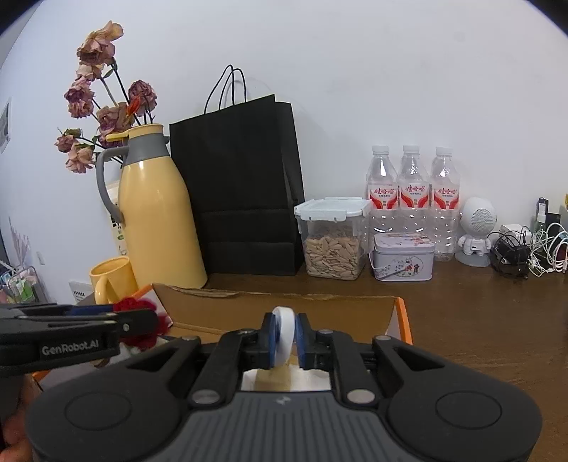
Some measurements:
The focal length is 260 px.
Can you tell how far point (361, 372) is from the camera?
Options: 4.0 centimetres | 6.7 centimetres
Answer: 6.7 centimetres
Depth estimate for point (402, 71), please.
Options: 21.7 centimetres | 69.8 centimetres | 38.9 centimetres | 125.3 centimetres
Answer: 38.9 centimetres
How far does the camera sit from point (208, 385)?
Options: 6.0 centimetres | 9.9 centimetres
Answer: 6.0 centimetres
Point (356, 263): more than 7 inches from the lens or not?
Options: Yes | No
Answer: Yes
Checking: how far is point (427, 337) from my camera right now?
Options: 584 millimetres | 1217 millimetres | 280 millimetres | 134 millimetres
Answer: 280 millimetres
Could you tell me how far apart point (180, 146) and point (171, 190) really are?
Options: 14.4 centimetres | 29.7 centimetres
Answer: 14.4 centimetres
